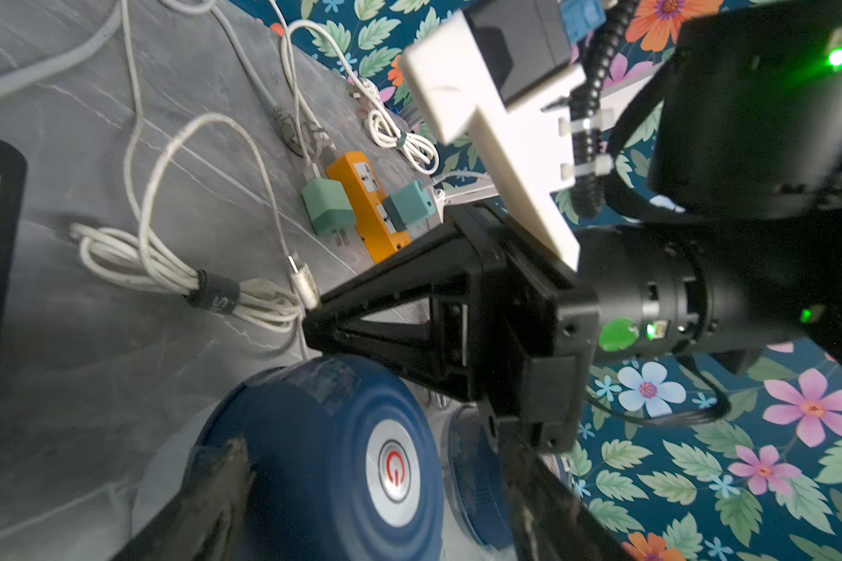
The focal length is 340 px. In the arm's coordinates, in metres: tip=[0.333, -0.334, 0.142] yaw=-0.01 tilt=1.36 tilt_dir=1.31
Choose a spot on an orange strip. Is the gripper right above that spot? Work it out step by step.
Orange strip: pixel (370, 203)
Spot straight below the gripper: (376, 454)
Gap right in the picture ≈ 0.080 m
Gap up in the picture ≈ 0.268 m
Picture right, in the arm's axes = (cos(yaw), sin(yaw)) = (cos(-0.01), sin(-0.01)) = (1.000, -0.010)
Picture up, in the arm's axes = (-sin(yaw), cos(yaw)) = (0.010, 1.000)
Move = gap right * picture right + gap up * picture up = 0.080 * (1.000, -0.010) + 0.268 * (0.010, 1.000) = (0.083, 0.267) m
New position = tip + move = (0.333, -0.334) + (0.083, 0.267) = (0.416, -0.067) m
Length of the move = sqrt(0.083^2 + 0.267^2) = 0.280 m
Lined up (within 0.02 m)? 0.280 >= 0.02, so no
